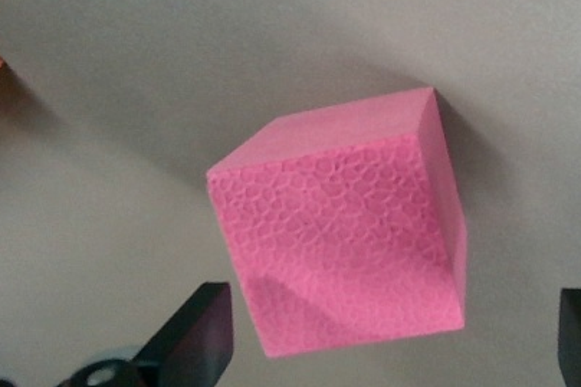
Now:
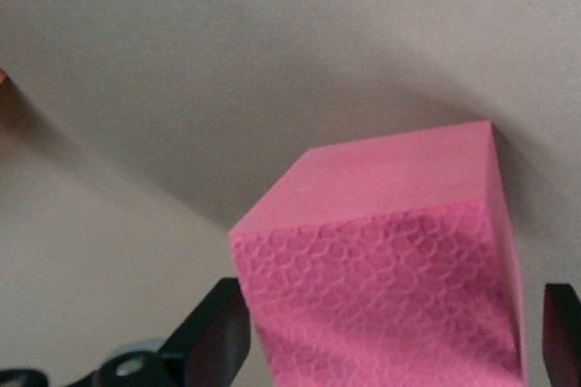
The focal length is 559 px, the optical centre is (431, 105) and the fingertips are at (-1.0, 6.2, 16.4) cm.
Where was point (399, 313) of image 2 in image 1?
[350, 234]
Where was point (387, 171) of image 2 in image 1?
[340, 124]
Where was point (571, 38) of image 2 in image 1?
[498, 12]
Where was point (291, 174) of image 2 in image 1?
[260, 134]
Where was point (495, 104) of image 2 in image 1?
[437, 72]
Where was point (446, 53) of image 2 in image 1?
[393, 29]
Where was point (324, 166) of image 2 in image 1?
[289, 126]
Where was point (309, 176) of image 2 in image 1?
[276, 133]
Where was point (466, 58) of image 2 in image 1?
[410, 32]
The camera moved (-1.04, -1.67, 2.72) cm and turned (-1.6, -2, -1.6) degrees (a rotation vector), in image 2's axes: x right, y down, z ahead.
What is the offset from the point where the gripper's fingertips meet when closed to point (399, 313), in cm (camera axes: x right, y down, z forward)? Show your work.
Same point in image 1: (350, 234)
Lens distortion: small
With the camera's turn undone = (350, 234) rotated by (1.6, 2, 1.6) degrees = (367, 215)
Parallax in y = 215 - 313 = -98 px
Pixels from centre = 215 - 105 = 110 px
Depth = (focal length · move down - pixels from centre · move ahead) / parallax = (559 · (-1.67) - 110 · 2.72) / (-98) = (-933.53 - 299.2) / (-98) = -1232.73 / (-98) = 12.6 cm
Right of the camera = (x - centre x) · depth / focal length = (399 - 431) · 12.6 / 559 = -0.7 cm
Down from the camera = (y - centre y) · depth / focal length = (313 - 105) · 12.6 / 559 = 4.7 cm
From the fingertips = (right, down, depth) - fingertips = (-0.7, 4.7, 12.6) - (-1.0, 6.2, 16.4) = (0.3, -1.5, -3.8) cm
Between the fingers? no
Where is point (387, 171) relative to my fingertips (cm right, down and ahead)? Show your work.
Same point in image 1: (340, 124)
Lens distortion: small
With the camera's turn undone = (340, 124) rotated by (1.6, 2, 1.6) degrees = (360, 106)
Parallax in y = 106 - 171 = -65 px
Pixels from centre = 106 - 105 = 1 px
Depth = (focal length · move down - pixels from centre · move ahead) / parallax = (559 · (-1.67) - 1 · 2.72) / (-65) = (-933.53 - 2.72) / (-65) = -936.25 / (-65) = 14.4 cm
Right of the camera = (x - centre x) · depth / focal length = (387 - 431) · 14.4 / 559 = -1.1 cm
Down from the camera = (y - centre y) · depth / focal length = (171 - 105) · 14.4 / 559 = 1.7 cm
From the fingertips = (right, down, depth) - fingertips = (-1.1, 1.7, 14.4) - (-1.0, 6.2, 16.4) = (-0.1, -4.5, -2.0) cm
Between the fingers? no
